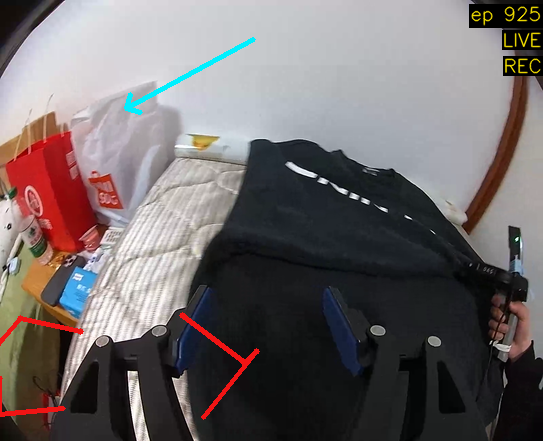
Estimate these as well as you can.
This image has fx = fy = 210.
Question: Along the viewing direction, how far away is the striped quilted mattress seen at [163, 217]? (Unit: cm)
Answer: approx. 26.3 centimetres

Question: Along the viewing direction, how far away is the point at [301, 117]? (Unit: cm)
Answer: approx. 39.8 centimetres

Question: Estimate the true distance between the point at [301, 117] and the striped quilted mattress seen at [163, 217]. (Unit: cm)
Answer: approx. 34.3 centimetres

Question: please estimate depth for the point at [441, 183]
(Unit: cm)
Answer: approx. 48.3 centimetres

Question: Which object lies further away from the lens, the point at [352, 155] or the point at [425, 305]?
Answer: the point at [352, 155]

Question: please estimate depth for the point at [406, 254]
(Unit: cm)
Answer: approx. 28.9 centimetres

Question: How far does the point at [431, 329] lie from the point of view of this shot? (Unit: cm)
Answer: approx. 19.1 centimetres

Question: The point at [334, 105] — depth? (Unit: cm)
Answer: approx. 37.6 centimetres

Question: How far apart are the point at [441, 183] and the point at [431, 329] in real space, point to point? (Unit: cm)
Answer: approx. 53.3 centimetres

